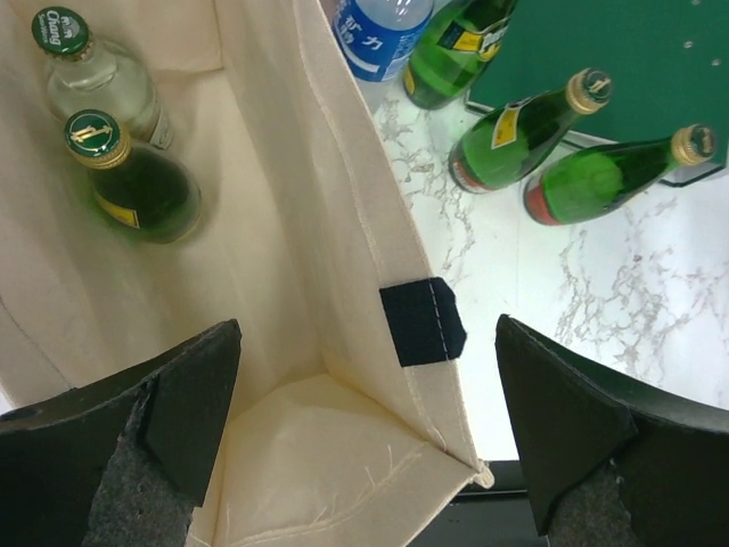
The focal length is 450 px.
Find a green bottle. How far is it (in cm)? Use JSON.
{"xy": [596, 179], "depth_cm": 38.8}
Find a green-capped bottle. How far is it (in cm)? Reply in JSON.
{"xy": [515, 137], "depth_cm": 36.1}
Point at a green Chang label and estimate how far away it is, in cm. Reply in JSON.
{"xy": [59, 27], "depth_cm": 23.6}
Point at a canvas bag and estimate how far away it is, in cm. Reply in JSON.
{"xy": [347, 447], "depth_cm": 23.5}
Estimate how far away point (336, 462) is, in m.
0.23
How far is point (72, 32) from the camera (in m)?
0.24
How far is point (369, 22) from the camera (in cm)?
29.5
